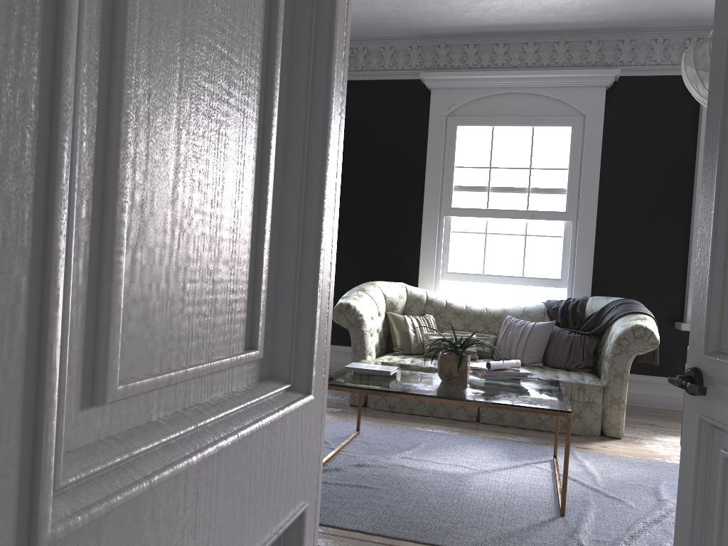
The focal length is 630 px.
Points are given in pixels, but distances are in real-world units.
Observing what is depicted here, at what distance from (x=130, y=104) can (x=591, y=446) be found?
16.2ft

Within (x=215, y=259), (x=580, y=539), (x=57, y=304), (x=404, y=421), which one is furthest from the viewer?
(x=404, y=421)

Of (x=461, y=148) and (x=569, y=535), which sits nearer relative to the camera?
(x=569, y=535)

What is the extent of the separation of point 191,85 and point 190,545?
1.48 feet

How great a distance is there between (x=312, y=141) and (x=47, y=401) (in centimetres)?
58

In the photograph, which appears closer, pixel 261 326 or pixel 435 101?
pixel 261 326

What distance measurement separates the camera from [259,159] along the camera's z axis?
31.5 inches

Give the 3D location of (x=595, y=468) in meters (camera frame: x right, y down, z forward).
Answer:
(1.56, 1.23, 4.25)

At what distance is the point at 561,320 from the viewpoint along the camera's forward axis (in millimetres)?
6050

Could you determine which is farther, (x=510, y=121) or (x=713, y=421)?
(x=510, y=121)

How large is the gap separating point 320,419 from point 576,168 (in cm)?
633

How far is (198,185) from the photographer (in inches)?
26.0

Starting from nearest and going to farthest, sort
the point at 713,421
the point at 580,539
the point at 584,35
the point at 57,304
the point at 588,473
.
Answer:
1. the point at 57,304
2. the point at 713,421
3. the point at 580,539
4. the point at 588,473
5. the point at 584,35

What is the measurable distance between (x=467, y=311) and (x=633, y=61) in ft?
10.3

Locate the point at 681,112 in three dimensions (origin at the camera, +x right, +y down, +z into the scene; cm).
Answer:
(329, -179, 652)

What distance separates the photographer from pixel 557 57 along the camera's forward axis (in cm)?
678

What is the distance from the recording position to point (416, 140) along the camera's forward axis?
7.23 meters

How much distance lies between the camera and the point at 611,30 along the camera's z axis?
6580mm

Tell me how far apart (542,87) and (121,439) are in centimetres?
692

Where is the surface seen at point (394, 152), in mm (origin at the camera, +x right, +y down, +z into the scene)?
(358, -1541, 7296)

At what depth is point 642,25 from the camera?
6411mm

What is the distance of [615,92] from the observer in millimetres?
6684

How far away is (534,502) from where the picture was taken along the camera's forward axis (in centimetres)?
352
